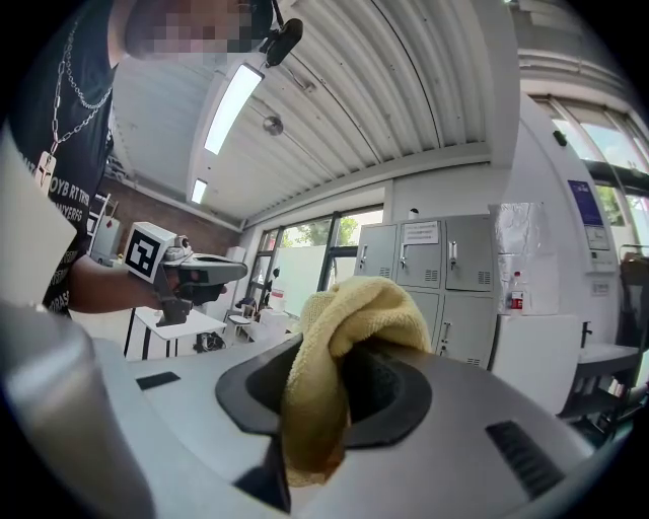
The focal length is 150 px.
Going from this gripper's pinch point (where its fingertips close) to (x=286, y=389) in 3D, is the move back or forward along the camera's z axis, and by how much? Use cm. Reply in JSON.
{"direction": "back", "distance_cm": 3.5}

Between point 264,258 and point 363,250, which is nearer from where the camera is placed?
point 363,250

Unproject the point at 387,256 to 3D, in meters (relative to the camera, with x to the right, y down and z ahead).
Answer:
(0.419, -0.008, 0.996)

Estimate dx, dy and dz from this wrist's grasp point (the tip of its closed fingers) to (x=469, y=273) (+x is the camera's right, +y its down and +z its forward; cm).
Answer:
(76.8, 2.8, 53.3)

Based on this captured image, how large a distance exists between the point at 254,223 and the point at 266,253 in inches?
41.89

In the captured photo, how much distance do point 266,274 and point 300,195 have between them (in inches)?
78.97

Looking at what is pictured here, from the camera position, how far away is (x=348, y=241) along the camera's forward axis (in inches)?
88.87

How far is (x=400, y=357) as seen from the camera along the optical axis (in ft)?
0.218

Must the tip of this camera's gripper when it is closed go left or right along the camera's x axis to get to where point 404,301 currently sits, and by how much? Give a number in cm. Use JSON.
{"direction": "right", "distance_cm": 5.7}

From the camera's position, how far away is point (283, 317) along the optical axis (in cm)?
202.6

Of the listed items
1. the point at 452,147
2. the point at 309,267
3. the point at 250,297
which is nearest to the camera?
the point at 452,147

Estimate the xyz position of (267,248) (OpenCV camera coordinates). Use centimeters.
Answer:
(-159.1, -25.0, 398.5)

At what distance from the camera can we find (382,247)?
1.039m

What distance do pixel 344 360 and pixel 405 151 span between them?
2075 mm

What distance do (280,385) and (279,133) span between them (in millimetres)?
1641

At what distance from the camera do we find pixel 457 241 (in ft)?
2.356

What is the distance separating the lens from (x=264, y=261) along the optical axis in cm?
386.0

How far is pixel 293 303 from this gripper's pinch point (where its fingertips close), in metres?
2.761

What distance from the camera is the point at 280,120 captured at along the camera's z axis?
107.2cm

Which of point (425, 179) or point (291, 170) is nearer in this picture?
point (425, 179)

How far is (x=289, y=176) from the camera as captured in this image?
2331 mm

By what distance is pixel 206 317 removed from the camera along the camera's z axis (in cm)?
136.5

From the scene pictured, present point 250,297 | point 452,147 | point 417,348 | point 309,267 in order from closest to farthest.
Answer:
point 417,348 → point 452,147 → point 309,267 → point 250,297

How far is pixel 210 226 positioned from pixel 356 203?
4309 mm

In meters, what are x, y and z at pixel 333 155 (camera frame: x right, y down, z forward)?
(0.090, -1.321, 1.758)

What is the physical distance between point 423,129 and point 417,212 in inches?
40.69

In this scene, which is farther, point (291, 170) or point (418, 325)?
point (291, 170)
